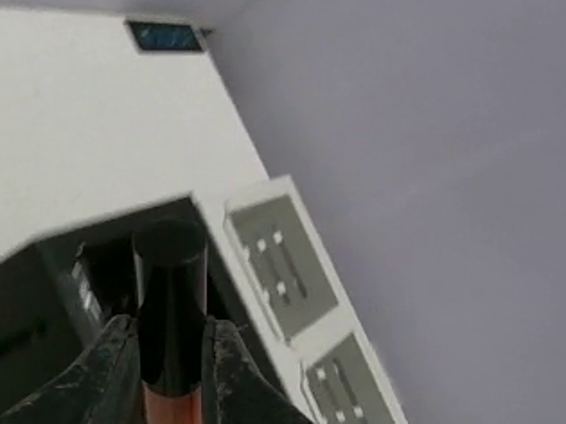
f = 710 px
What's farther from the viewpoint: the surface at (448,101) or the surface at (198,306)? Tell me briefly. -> It would be the surface at (448,101).
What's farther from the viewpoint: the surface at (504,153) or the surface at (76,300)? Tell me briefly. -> It would be the surface at (504,153).
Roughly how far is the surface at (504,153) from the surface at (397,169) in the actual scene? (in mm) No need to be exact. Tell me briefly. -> roughly 98mm
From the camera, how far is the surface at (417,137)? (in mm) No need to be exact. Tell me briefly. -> That's 699mm.
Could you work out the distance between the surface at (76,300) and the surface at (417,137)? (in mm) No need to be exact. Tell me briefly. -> ~495mm
